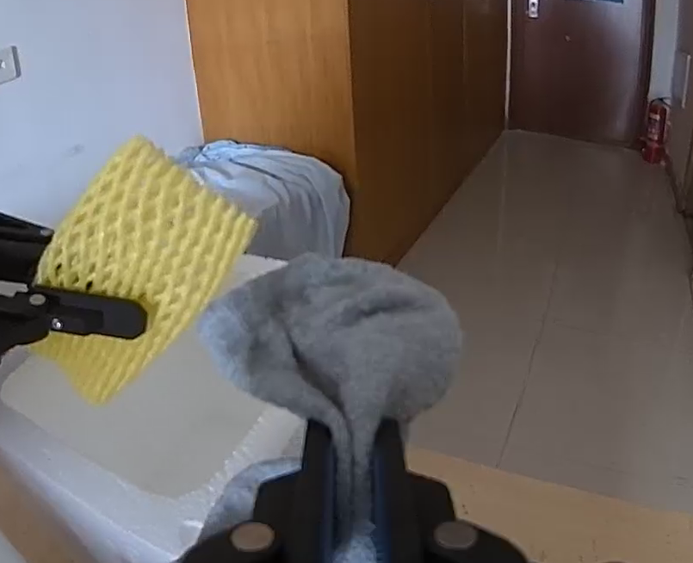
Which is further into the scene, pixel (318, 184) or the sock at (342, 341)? Pixel (318, 184).
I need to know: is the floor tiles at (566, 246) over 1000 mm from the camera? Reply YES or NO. YES.
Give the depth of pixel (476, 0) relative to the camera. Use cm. 248.8 cm.
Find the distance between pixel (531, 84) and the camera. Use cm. 344.5 cm.
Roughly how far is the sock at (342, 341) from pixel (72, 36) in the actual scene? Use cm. 146.3 cm.
